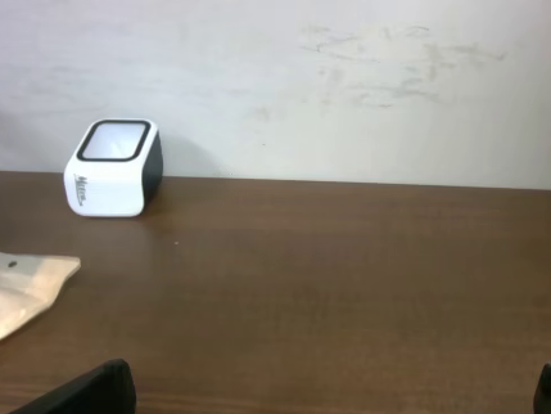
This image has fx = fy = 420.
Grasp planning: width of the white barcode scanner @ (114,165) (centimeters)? 11.7 cm
